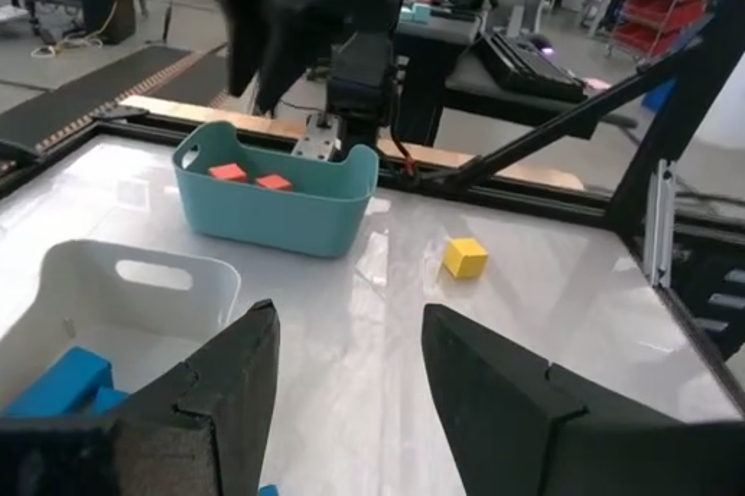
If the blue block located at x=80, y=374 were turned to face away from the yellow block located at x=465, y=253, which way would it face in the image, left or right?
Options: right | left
left
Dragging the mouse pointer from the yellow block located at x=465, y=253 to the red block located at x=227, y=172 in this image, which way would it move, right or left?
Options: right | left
left
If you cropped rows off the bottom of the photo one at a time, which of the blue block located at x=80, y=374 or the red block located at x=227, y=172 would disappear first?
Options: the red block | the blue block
the blue block
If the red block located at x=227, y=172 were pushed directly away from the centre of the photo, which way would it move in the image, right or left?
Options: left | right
left
